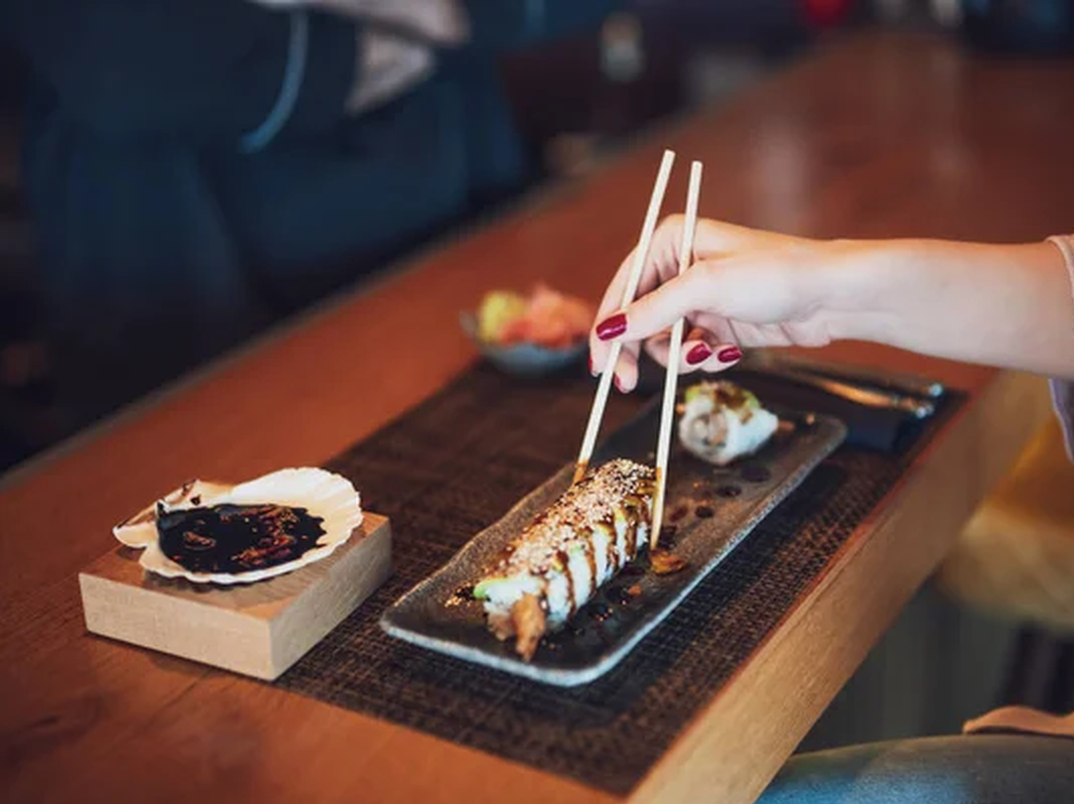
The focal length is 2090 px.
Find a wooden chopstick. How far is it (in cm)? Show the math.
Location: (676, 359)
Edges: (651, 545), (696, 162)
Span in pixels = √((696 − 651)² + (545 − 162)²) = 386 px
True span ≈ 19.8 cm
Depth = focal length × true span / span in pixels = 2090 × 19.8 / 386 = 107.2 cm
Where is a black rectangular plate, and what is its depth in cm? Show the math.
Location: (655, 595)
Edges: (430, 647), (841, 434)
Span in pixels = √((841 − 430)² + (647 − 434)²) = 463 px
True span ≈ 22.9 cm
Depth = focal length × true span / span in pixels = 2090 × 22.9 / 463 = 103.4 cm
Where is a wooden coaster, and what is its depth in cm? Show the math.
Location: (234, 609)
Edges: (85, 621), (383, 581)
Span in pixels = √((383 − 85)² + (621 − 581)²) = 301 px
True span ≈ 14.2 cm
Depth = focal length × true span / span in pixels = 2090 × 14.2 / 301 = 98.6 cm
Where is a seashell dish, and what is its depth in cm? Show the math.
Location: (244, 526)
Edges: (119, 541), (359, 508)
Span in pixels = √((359 − 119)² + (541 − 508)²) = 242 px
True span ≈ 11.9 cm
Depth = focal length × true span / span in pixels = 2090 × 11.9 / 242 = 102.8 cm
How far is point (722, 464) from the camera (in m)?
1.141
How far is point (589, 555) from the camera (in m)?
0.989
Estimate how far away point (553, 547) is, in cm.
98.5
